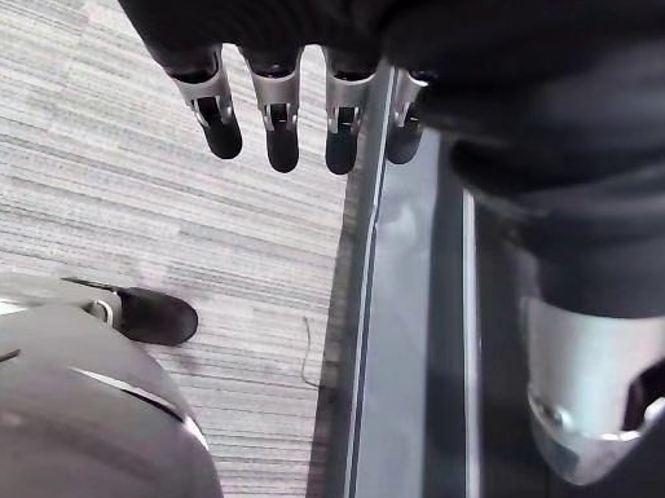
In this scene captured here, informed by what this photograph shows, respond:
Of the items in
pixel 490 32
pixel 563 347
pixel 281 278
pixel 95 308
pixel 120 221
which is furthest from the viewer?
pixel 281 278

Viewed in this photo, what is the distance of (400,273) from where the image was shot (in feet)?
1.86

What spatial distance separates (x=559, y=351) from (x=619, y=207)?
0.03m

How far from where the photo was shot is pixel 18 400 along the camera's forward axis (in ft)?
0.30

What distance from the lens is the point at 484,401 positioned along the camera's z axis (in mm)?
564

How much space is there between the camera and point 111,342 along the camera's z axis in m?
0.18

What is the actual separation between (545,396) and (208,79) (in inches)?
4.92

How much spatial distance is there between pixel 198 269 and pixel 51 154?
0.799 feet

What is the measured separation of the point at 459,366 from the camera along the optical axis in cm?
56.7

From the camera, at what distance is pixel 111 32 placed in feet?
1.96

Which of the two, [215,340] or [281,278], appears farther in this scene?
[281,278]

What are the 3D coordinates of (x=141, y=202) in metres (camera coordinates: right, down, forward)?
(-0.273, -0.067, 0.567)

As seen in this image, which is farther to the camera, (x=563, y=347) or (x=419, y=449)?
(x=419, y=449)

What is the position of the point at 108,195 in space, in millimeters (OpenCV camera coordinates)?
(-311, -74, 549)

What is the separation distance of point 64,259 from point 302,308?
0.34 meters

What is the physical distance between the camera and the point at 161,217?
57.3 centimetres

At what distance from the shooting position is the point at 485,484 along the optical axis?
1.758 feet

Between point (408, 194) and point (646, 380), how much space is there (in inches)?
21.40

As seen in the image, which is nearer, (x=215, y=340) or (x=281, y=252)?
(x=215, y=340)

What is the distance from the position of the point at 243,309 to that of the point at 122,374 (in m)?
0.46

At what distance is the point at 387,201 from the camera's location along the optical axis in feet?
1.94

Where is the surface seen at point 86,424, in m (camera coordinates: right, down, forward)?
(-0.059, 0.042, 0.094)

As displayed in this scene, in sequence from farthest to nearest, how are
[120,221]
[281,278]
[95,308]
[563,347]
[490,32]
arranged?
[281,278], [120,221], [95,308], [563,347], [490,32]
